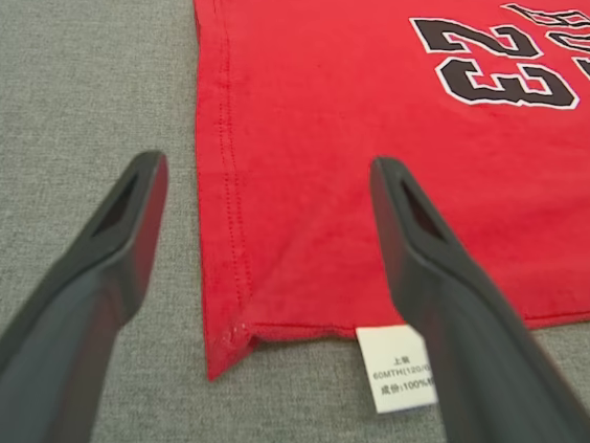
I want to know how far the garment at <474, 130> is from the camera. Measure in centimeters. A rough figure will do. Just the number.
27

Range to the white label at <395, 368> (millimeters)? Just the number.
182

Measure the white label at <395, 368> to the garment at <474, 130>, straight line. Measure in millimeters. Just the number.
141

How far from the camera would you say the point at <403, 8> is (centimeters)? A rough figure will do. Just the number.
34

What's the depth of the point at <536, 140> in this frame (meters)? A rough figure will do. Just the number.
0.27

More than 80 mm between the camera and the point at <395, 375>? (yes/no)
yes

